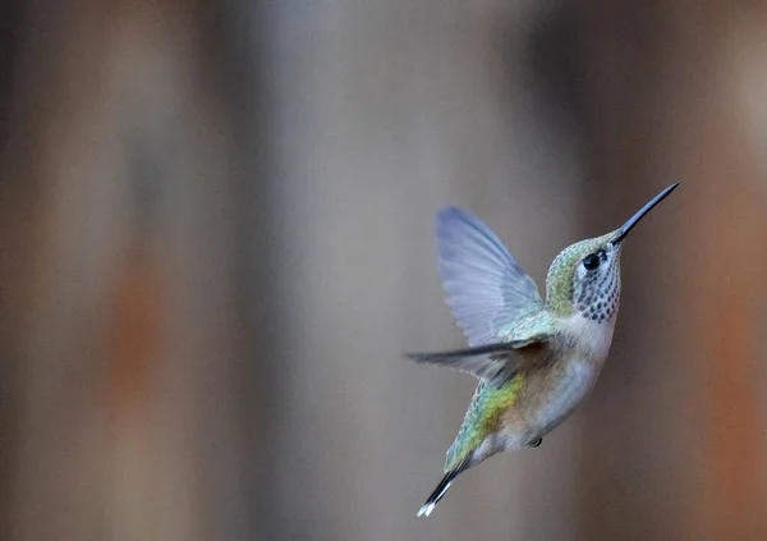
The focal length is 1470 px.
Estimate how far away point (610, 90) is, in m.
0.42
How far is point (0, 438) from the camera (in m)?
0.42
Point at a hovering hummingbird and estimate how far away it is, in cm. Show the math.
Pixel: (524, 334)
Opposite edges: (427, 516), (670, 186)
Span in pixels = sqrt((670 - 427)^2 + (516 - 186)^2) = 410 px
Real span ≈ 8.6 cm
Depth = focal length * real span / span in pixels = 1470 * 8.6 / 410 = 30.8 cm
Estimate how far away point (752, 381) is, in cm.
40.4
